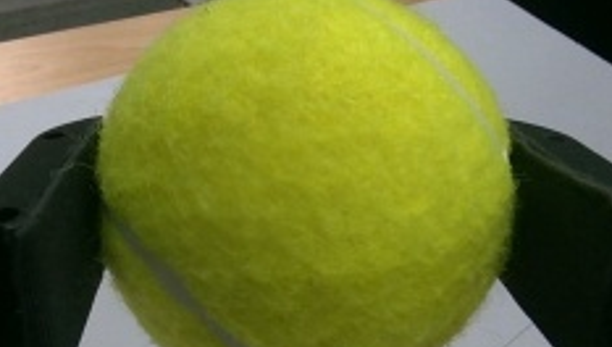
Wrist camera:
Depth check: is the spot at pixel (93, 77) in front of the spot at pixel (148, 277) from the camera's point of view?
No
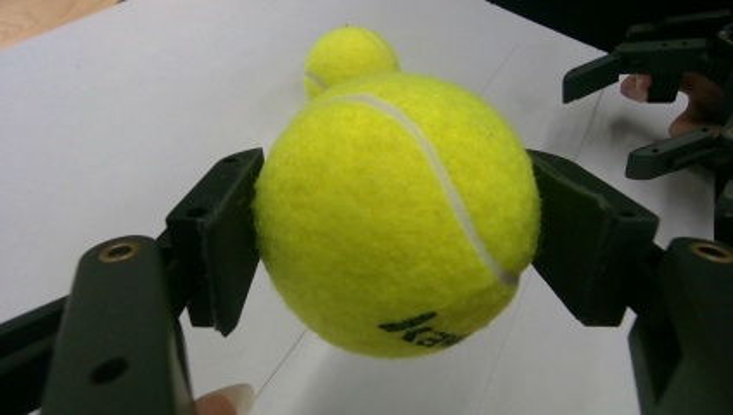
Depth check: is the spot at pixel (678, 213) in front of the spot at pixel (457, 184) from the camera's point of view?
No
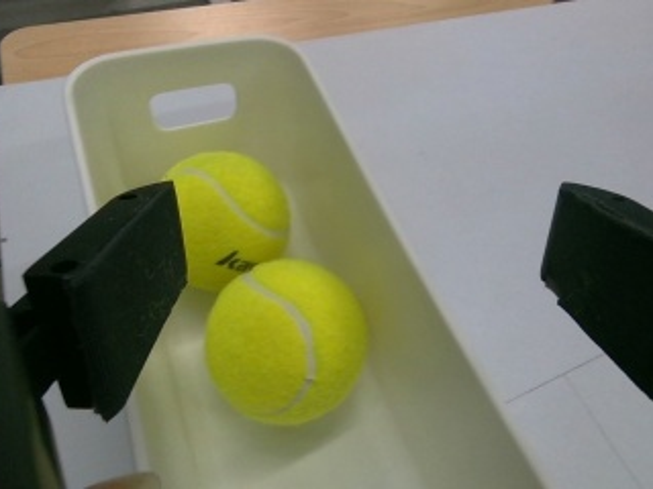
Depth check: is the spot at pixel (143, 329) in front of the spot at pixel (647, 62) from the camera's point of view?
Yes
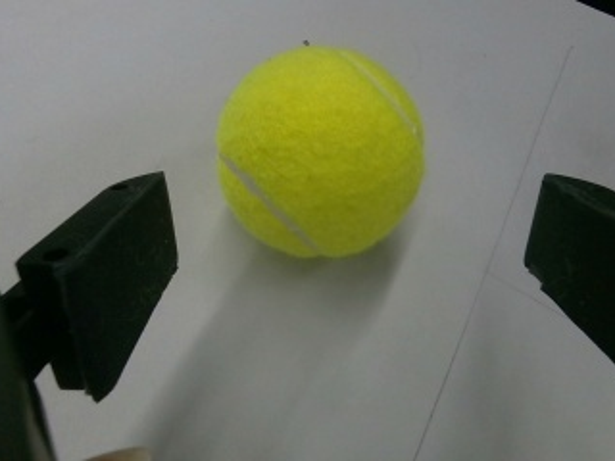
Depth check: is the spot at pixel (577, 233) in front of the spot at pixel (24, 404) from the camera's point of view?
No
